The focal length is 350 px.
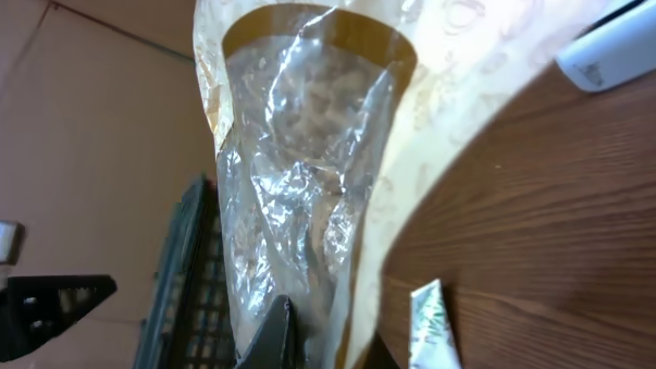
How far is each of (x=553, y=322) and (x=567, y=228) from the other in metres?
0.090

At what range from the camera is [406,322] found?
48.5cm

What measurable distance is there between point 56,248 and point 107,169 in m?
0.220

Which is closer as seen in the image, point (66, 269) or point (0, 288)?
point (0, 288)

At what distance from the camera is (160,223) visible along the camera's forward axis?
91.3 cm

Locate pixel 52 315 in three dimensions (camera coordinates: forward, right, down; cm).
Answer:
(30.7, -24.8, 11.8)

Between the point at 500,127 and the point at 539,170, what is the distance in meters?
0.080

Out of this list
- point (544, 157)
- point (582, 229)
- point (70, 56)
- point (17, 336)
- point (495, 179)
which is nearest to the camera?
point (17, 336)

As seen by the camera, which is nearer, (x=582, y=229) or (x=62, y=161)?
(x=582, y=229)

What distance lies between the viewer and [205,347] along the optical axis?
0.507m

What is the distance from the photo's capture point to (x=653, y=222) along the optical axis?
0.949 ft

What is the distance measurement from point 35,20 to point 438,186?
41.38 inches

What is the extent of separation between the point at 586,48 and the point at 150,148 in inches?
37.03

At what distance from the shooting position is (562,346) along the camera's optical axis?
31.8cm

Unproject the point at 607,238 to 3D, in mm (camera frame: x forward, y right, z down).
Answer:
(312, 244, 48)

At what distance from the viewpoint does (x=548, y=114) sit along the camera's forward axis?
391mm

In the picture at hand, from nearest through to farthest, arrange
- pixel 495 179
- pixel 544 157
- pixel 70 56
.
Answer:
1. pixel 544 157
2. pixel 495 179
3. pixel 70 56

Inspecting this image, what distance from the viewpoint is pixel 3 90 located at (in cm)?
81.3

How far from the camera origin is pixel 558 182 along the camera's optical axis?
361 millimetres

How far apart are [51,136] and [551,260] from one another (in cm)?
104.2

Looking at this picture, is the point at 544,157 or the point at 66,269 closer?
the point at 544,157

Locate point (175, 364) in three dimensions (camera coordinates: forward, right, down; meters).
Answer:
(0.483, -0.214, 0.252)

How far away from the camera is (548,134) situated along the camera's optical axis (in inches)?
15.13
